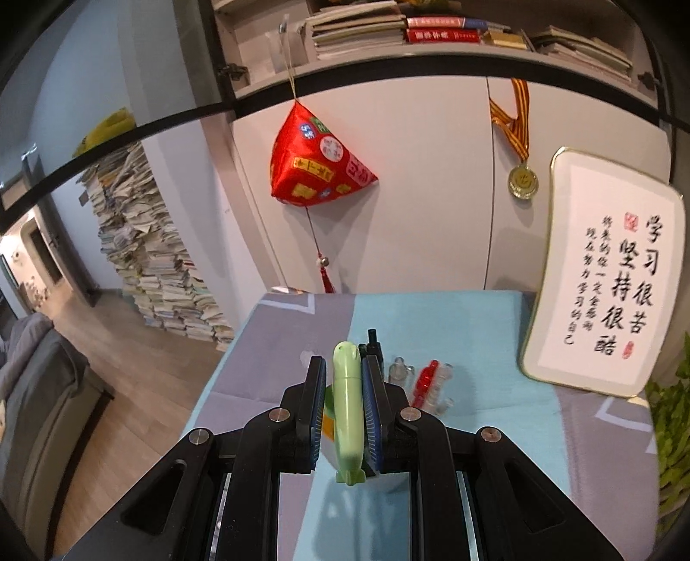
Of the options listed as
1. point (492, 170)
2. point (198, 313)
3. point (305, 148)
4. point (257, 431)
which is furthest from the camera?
point (198, 313)

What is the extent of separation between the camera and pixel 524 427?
193 millimetres

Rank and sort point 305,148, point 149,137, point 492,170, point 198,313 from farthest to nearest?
point 198,313 → point 149,137 → point 492,170 → point 305,148

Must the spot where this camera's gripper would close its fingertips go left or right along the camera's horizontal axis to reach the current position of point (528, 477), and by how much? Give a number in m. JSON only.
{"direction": "right", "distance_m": 0.047}

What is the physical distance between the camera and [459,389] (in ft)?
0.818

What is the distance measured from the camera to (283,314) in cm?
39.9

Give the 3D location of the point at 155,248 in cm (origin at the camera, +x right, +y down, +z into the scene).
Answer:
(-74.5, -18.2, 85.2)

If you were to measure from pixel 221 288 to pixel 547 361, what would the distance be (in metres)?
0.774

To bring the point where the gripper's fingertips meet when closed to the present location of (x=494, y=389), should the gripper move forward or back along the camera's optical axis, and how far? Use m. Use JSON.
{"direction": "forward", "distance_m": 0.108}

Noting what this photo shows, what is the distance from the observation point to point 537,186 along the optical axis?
1.198ft

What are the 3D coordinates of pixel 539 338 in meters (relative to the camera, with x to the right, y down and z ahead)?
(0.203, 0.045, 0.217)

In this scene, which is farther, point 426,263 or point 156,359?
point 156,359

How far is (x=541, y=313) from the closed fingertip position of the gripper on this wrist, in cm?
21.4

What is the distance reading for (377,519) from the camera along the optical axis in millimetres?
167

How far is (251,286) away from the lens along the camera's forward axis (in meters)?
0.684

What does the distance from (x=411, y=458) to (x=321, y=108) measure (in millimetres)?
521

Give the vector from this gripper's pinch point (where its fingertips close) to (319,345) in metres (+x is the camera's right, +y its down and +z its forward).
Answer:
(-0.031, 0.029, 0.211)

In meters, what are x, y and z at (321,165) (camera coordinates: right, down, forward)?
(-0.033, -0.200, 0.379)

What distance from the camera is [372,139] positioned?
0.426 metres

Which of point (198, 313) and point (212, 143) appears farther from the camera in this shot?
point (198, 313)

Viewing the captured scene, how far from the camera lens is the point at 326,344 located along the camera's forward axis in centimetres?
33.9

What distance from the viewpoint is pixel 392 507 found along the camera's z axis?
17.3 centimetres

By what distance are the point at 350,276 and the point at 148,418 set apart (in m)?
1.094

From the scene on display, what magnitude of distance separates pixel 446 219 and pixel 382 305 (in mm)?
256

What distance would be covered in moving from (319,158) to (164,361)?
1.284m

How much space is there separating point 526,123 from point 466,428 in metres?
0.485
